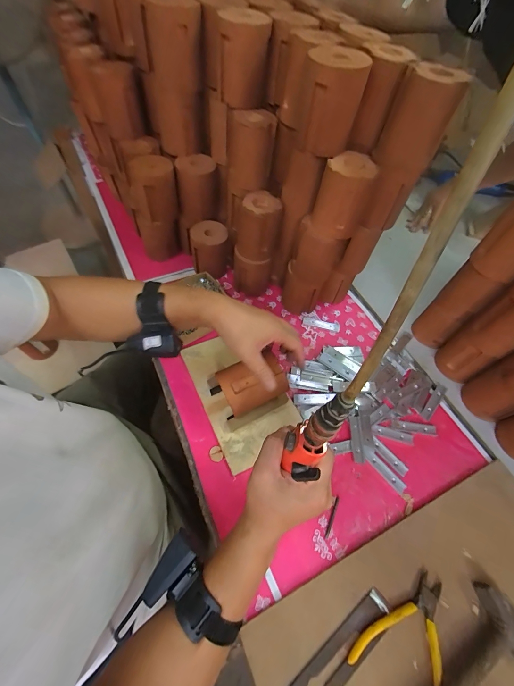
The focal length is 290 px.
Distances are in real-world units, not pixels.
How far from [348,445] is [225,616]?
0.295 m

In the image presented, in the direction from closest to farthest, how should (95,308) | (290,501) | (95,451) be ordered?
(290,501) < (95,451) < (95,308)

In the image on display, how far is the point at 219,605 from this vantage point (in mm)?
291

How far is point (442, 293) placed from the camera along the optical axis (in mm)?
531

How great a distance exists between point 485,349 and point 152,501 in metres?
0.571

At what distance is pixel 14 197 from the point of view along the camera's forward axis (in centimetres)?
194.9

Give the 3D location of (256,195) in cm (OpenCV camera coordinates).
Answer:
(-0.1, -26.4, 52.8)

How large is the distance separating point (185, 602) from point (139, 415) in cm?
41.1

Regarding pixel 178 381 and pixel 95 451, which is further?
pixel 178 381

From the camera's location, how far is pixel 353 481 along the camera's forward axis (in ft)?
1.554

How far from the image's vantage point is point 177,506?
0.483 meters

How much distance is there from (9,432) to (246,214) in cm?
44.3

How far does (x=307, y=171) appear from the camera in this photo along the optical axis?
1.506 feet

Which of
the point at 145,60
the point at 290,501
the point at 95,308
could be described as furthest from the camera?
the point at 145,60

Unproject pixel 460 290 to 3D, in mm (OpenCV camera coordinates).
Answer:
(342, -88, 495)

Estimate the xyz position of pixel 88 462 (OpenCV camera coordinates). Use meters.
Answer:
(-0.185, 0.131, 0.324)

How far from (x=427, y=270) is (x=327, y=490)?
25.6 cm

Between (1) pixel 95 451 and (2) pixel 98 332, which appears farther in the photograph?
(2) pixel 98 332

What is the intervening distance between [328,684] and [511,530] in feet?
1.079

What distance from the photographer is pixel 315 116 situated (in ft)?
1.364

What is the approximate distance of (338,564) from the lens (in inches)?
16.04

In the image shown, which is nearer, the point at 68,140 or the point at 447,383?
the point at 447,383

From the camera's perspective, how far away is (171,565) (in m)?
0.318
